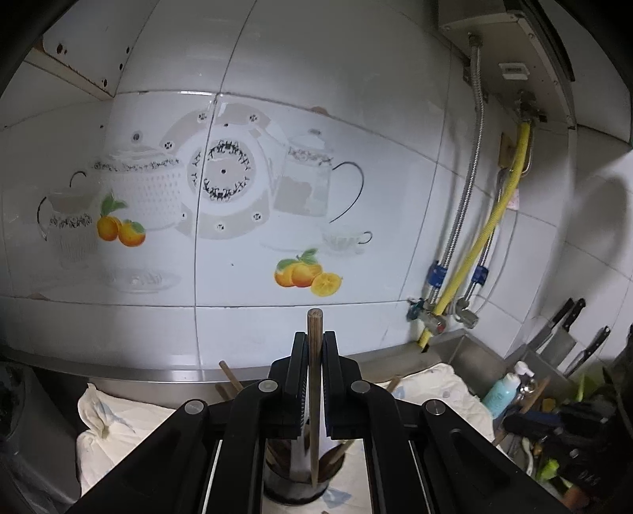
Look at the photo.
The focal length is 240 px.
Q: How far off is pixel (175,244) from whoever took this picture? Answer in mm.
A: Approximately 236 mm
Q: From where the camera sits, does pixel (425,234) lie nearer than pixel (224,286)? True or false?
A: False
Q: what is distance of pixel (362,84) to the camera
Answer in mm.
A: Approximately 237 mm
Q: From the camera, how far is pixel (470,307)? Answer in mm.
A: Approximately 575 mm
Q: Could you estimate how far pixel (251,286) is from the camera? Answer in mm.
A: Approximately 296 mm
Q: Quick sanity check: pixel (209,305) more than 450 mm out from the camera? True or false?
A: False
